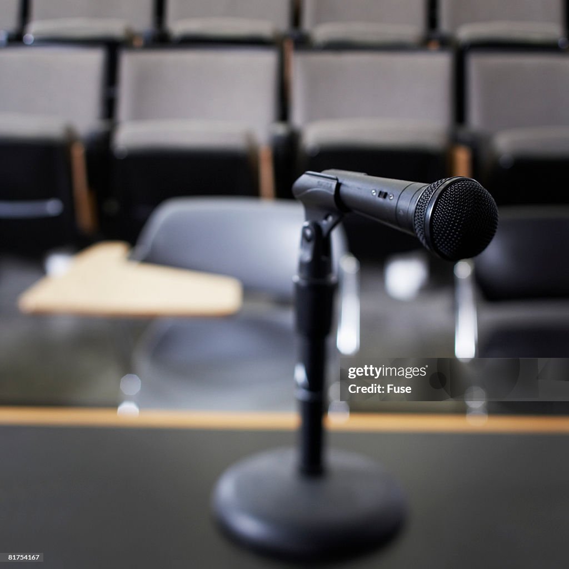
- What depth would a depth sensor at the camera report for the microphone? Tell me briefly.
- Estimated at 61.6 cm.
